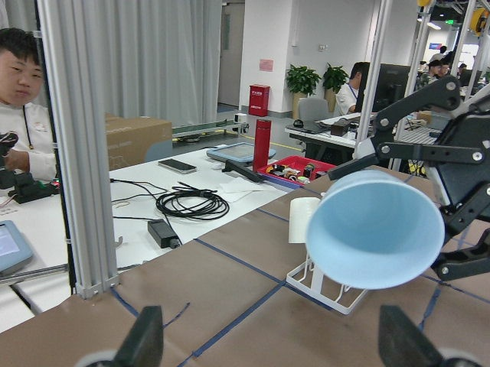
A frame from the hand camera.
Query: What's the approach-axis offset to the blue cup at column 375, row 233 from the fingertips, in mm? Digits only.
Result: 157
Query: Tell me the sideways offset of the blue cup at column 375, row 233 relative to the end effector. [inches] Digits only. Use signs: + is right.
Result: +4
